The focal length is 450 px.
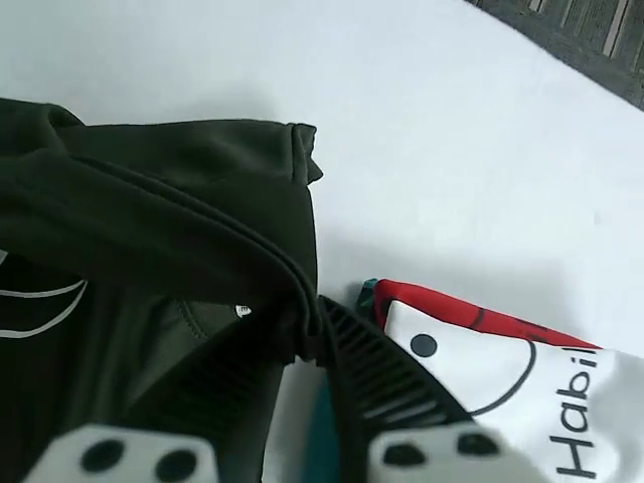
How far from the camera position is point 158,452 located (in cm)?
7.1

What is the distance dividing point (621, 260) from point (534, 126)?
0.10 m

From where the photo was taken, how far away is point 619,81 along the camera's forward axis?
1182mm

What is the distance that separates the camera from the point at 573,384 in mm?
204

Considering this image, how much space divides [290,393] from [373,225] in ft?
0.34

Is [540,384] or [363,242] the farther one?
[363,242]

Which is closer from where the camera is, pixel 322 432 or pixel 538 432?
pixel 538 432

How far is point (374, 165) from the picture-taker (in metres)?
0.27

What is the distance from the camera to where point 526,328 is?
0.22m

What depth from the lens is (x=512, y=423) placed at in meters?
0.19

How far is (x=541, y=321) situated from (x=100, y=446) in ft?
0.88

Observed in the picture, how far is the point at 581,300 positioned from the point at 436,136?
138 millimetres

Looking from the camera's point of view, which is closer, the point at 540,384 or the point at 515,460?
the point at 515,460

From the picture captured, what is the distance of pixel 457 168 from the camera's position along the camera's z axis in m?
0.28

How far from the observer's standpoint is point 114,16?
24.6 cm

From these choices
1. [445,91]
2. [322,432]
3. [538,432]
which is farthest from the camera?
[445,91]

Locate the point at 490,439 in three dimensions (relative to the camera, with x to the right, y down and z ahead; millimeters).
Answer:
(27, 33, 77)

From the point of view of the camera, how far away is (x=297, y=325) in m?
0.12

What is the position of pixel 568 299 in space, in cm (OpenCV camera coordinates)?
(14.8, 3.6, 28.6)

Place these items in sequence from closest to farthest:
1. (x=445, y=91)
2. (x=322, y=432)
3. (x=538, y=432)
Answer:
(x=538, y=432)
(x=322, y=432)
(x=445, y=91)

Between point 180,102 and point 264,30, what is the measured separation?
2.51 inches

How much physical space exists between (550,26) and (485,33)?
1064mm

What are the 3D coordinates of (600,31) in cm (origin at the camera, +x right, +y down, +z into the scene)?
(70.4, -55.1, 118.9)
